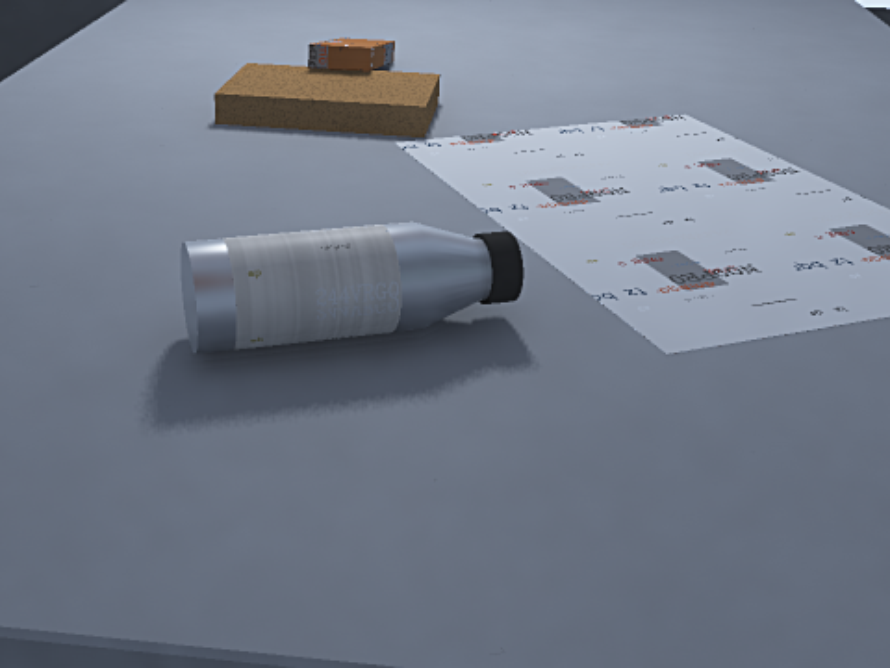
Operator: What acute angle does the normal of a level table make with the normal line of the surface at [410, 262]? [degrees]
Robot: 51
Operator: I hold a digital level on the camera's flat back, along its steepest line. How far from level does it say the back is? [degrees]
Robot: 64
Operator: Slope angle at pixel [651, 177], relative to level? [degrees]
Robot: 0
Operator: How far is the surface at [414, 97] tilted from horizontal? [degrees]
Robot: 1
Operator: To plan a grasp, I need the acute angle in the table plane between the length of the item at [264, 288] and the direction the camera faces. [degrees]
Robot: 69
